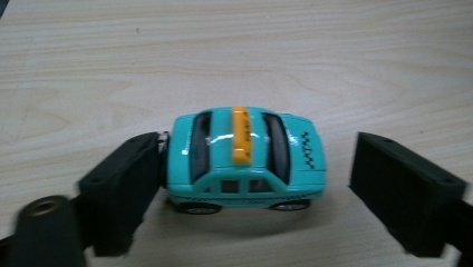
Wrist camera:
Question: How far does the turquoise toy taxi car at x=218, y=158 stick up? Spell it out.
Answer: Three centimetres

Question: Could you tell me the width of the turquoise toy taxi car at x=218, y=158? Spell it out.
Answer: Four centimetres

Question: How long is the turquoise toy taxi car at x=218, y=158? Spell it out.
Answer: Six centimetres

